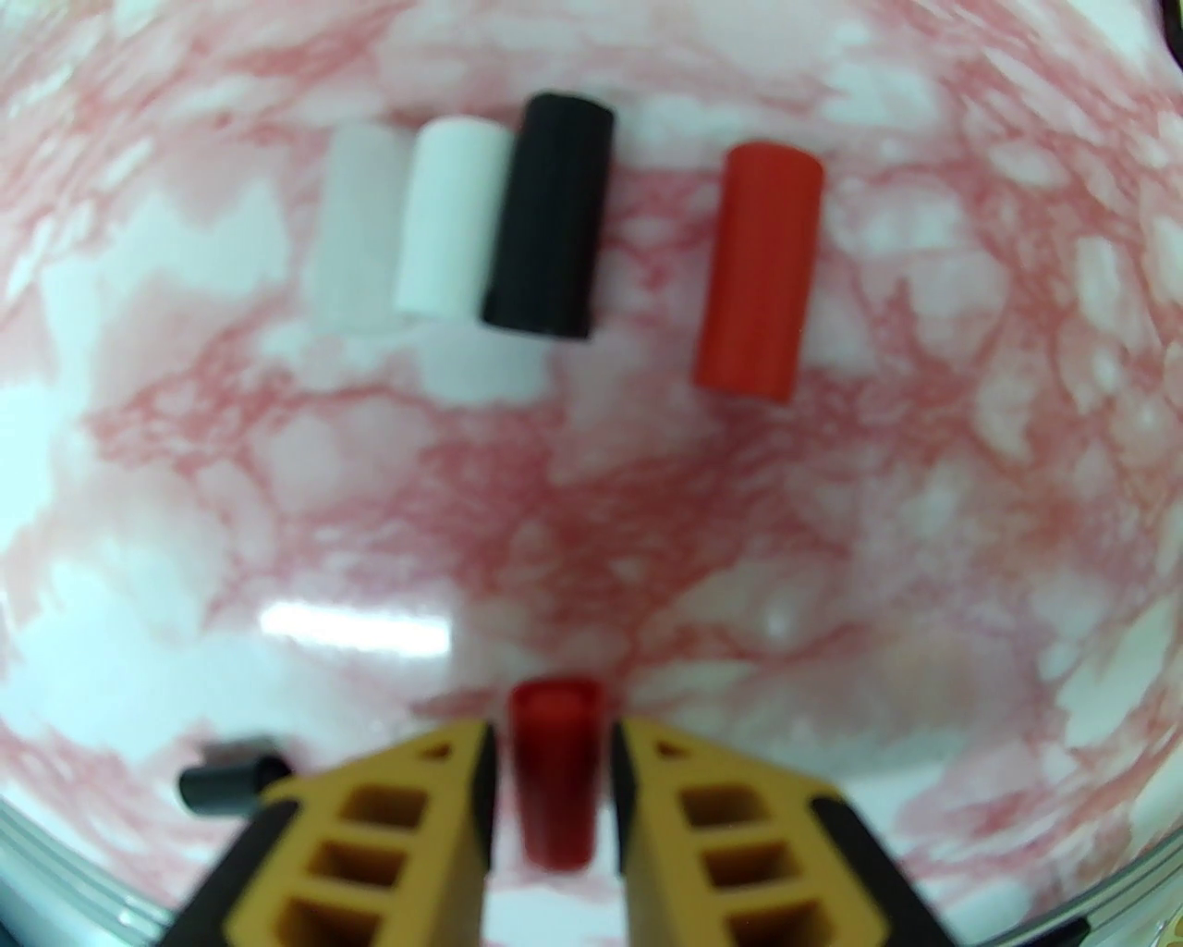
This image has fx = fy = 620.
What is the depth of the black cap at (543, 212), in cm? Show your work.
Physical span ≈ 1.4 cm
Edge pixels: (503, 206), (601, 221)
Span in pixels = √((601 - 503)² + (221 - 206)²) = 99 px
Distance = focal length × physical span / span in pixels = 620 × 1.4 / 99 = 8.8 cm
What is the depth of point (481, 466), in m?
0.103
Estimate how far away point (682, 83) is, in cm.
9.1
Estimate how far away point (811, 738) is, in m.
0.102
